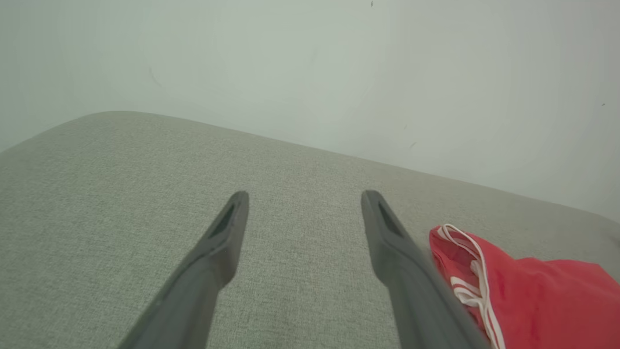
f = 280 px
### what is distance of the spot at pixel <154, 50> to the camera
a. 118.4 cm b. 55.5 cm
b. 55.5 cm

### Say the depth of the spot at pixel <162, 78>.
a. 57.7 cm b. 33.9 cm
a. 57.7 cm

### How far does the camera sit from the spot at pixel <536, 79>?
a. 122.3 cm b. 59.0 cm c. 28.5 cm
b. 59.0 cm

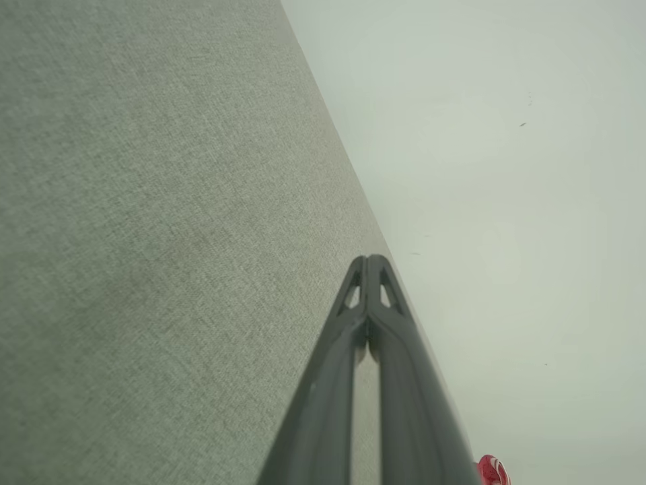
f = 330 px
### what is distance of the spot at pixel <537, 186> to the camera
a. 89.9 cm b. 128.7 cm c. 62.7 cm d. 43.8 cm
d. 43.8 cm

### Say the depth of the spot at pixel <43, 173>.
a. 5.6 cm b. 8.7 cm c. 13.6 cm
c. 13.6 cm

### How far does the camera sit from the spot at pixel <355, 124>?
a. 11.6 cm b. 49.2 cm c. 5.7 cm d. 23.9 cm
b. 49.2 cm

